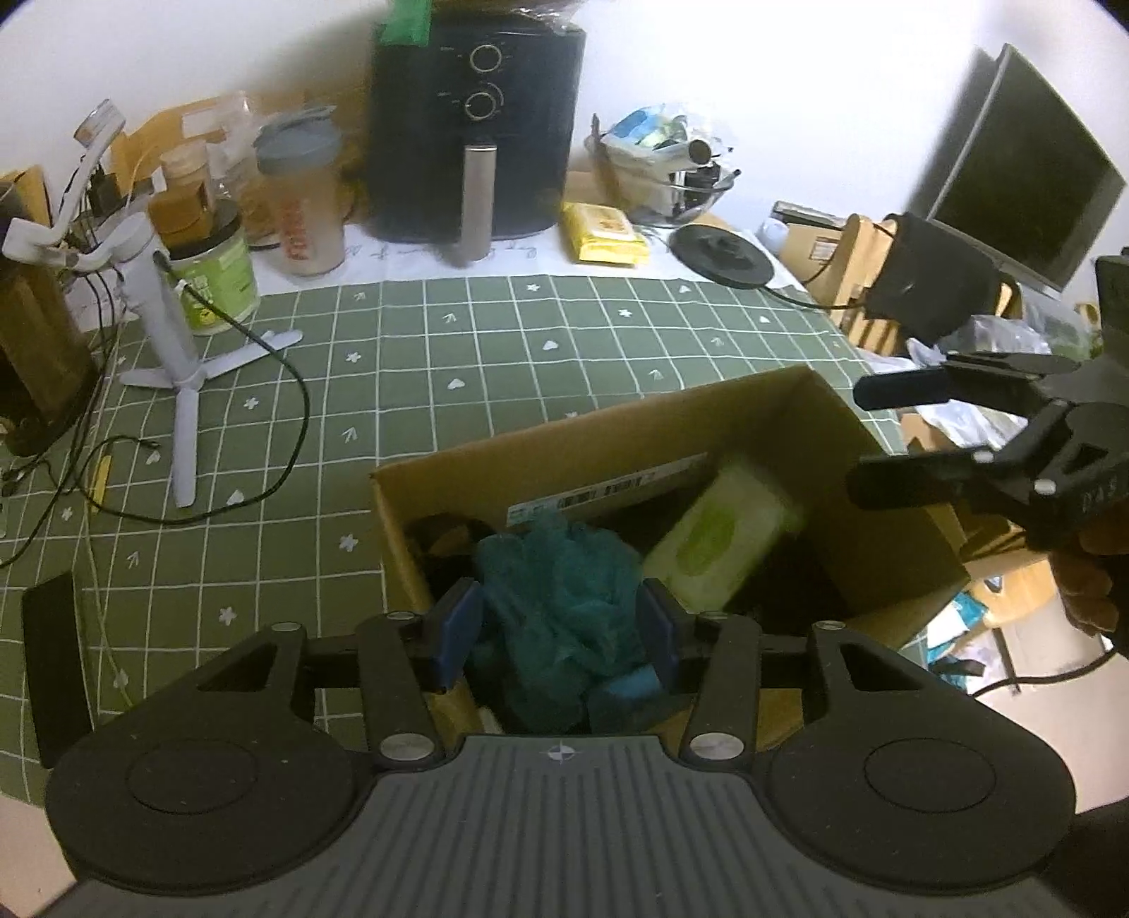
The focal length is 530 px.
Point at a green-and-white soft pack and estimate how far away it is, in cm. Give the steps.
Location: (720, 544)
Edge pixels: (687, 508), (758, 566)
Size in pixels = sqrt((758 - 687)^2 + (566 - 508)^2) = 92 px
Actual size ≈ 5.4 cm
Distance from the camera = focal length * actual size / size in pixels = 530 * 5.4 / 92 = 31.1 cm
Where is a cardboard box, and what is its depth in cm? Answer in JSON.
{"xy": [600, 431], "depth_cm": 25.2}
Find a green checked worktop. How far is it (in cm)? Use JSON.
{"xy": [494, 340], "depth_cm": 50.7}
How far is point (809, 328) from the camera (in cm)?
62.2
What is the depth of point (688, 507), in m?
0.330
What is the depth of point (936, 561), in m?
0.237
